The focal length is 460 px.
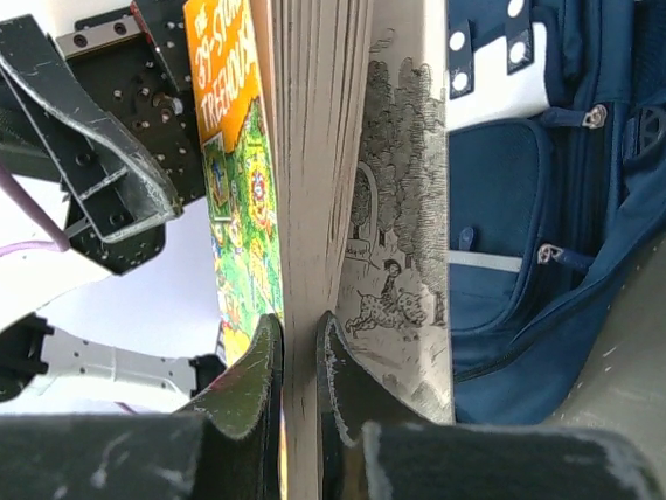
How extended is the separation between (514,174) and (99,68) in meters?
0.257

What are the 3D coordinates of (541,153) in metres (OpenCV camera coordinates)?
(0.133, -0.062, 0.298)

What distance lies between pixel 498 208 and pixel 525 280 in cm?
5.7

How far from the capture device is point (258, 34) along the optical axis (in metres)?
0.116

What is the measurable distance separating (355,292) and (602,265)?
0.614 ft

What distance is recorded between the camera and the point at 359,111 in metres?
0.122

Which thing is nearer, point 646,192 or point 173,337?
point 646,192

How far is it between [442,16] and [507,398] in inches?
9.99

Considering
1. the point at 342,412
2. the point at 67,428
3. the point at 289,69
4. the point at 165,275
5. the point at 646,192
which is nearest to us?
the point at 67,428

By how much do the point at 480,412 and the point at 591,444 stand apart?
0.319 metres

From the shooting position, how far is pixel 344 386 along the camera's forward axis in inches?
3.46

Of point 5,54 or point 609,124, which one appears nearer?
point 5,54

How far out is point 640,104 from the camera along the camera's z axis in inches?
10.52

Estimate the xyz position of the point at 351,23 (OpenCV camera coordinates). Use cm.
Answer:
(0.4, -5.6, 11.5)

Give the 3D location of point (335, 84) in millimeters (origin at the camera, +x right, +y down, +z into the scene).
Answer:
(1, -42, 116)

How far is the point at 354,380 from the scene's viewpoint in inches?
3.58

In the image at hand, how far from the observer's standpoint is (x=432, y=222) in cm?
14.3

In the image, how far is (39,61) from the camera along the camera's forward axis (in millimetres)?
185

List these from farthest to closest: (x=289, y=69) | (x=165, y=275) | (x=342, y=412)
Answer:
(x=165, y=275), (x=289, y=69), (x=342, y=412)

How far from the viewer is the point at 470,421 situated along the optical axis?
0.334 meters

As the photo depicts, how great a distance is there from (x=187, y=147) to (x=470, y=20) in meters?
0.269

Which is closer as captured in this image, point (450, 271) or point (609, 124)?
point (609, 124)

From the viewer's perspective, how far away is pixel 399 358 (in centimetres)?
15.1
